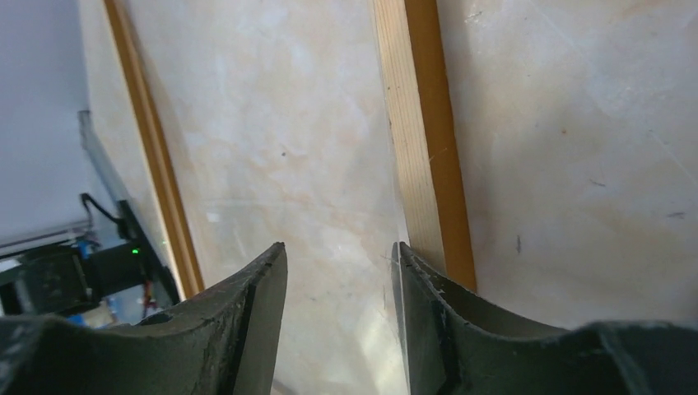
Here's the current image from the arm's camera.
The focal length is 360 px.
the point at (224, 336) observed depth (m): 0.072
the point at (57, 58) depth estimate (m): 0.533
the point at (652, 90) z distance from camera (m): 0.091
